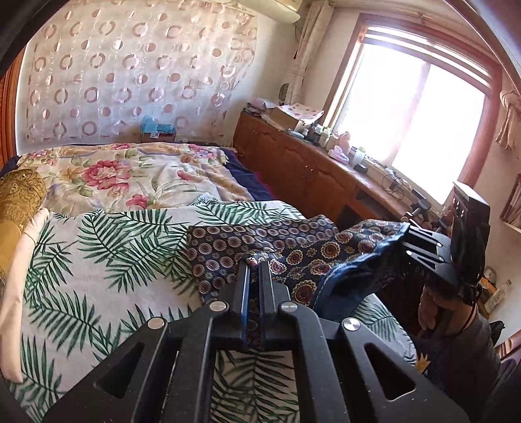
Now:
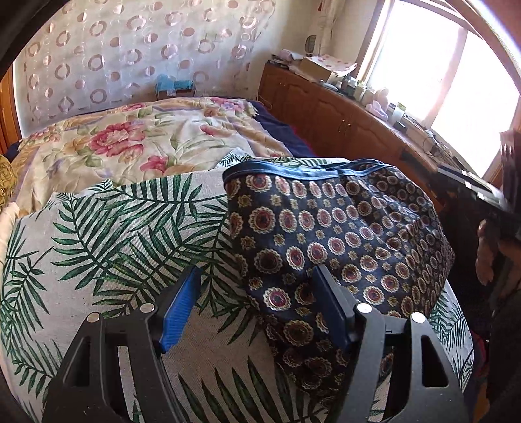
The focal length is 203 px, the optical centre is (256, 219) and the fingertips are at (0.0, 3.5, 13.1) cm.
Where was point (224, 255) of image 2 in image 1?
[181, 253]
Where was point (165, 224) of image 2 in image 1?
[150, 235]
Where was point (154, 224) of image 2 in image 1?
[143, 234]
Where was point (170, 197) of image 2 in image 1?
[153, 221]
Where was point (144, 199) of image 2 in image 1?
[138, 221]
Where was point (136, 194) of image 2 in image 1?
[133, 217]
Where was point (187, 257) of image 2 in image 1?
[161, 252]
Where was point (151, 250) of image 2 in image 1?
[141, 247]
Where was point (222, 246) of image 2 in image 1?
[181, 248]
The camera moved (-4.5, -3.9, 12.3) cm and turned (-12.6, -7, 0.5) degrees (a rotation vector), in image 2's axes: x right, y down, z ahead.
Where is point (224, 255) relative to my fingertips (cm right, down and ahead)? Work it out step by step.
In image 1: (181, 253)
Lens distortion: small
Corrected for the turn = (181, 253) rotated by (12.6, 7, -0.5) degrees = (209, 208)
Parallax in y = 208 - 255 = -47 px
Pixels from centre = 208 - 219 = -11 px
Depth = (focal length * move down - pixels from centre * move ahead) / parallax = (203 * (-3.9) - (-11) * 12.3) / (-47) = (-791.7 - (-135.3)) / (-47) = -656.4 / (-47) = 14.0 cm
Right of the camera = (x - centre x) * depth / focal length = (224 - 256) * 14.0 / 203 = -2.2 cm
Down from the camera = (y - centre y) * depth / focal length = (255 - 219) * 14.0 / 203 = 2.5 cm
Offset = (right, down, depth) - fingertips = (-2.2, 2.5, 14.0) - (0.0, 3.5, 13.1) = (-2.2, -1.0, 0.9) cm
Between the fingers? maybe
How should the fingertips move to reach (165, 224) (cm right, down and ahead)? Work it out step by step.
In image 1: (150, 235)
Lens distortion: too large to triangulate
Depth by eye ≈ 15.2 cm
Right of the camera ≈ -7.3 cm
Down from the camera ≈ 0.4 cm
Offset = (right, down, depth) - fingertips = (-7.3, 0.4, 15.2) - (0.0, 3.5, 13.1) = (-7.3, -3.1, 2.1) cm
Between the fingers? no
